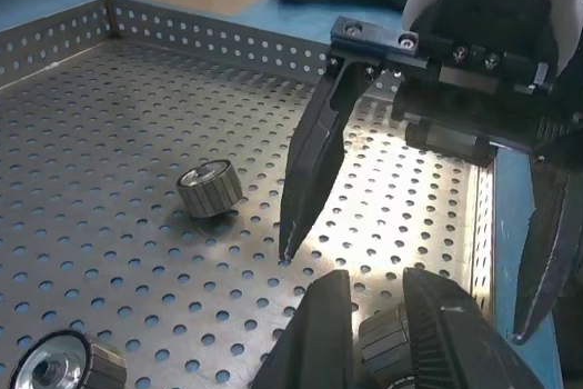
If the ridged silver cylinder at (210, 188) were perfectly sharp in this shot, would any blur on the ribbed metal roller come from it being in front of the focus or behind the focus?
In front of the focus
Measuring horizontal pixel position from the image's left edge, is the ridged silver cylinder at (210, 188) nearer to that edge than the ribbed metal roller?
No
Suppose the arm on whichever side of the frame is closer handles the ribbed metal roller. Is that the right-side arm?
No
